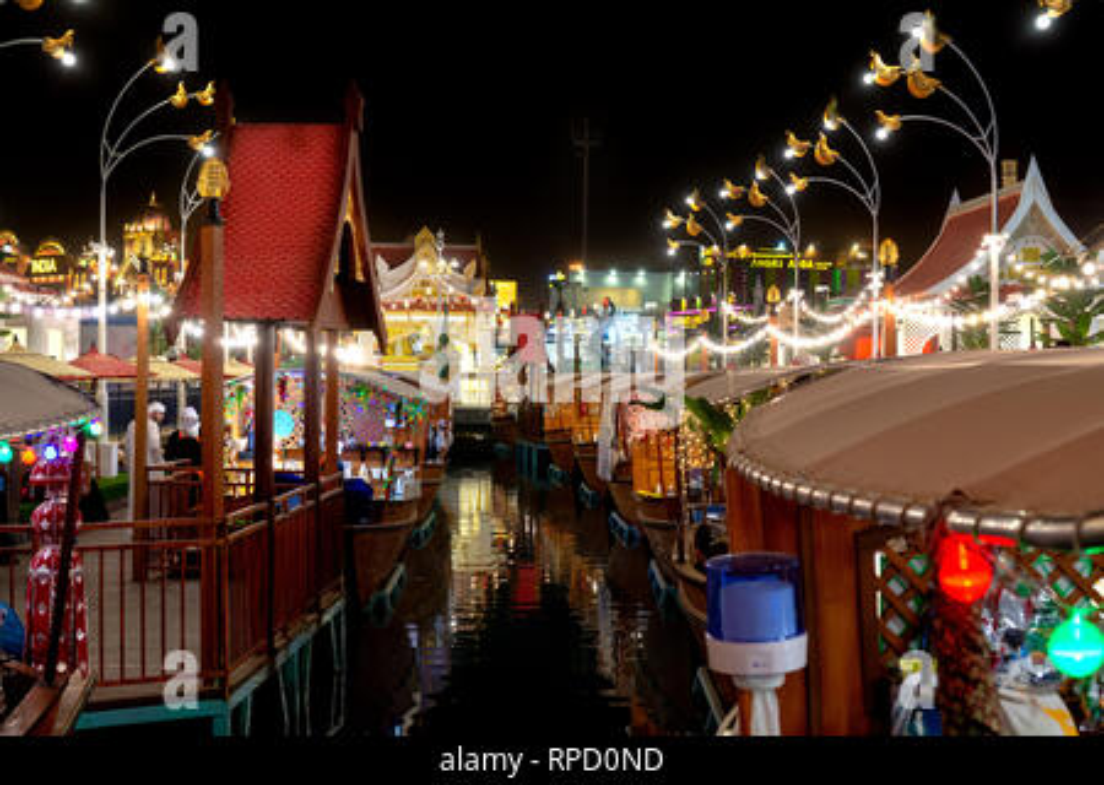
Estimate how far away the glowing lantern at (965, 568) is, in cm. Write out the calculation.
Opposite edges: (965, 534), (965, 603)
Physical size: about 30.1 cm
Size in pixels = 603 - 534 = 69 px
Focal length: about 1020 px
Depth = focal length * physical size / size in pixels = 1020 * 30.1 / 69 = 445.0 cm
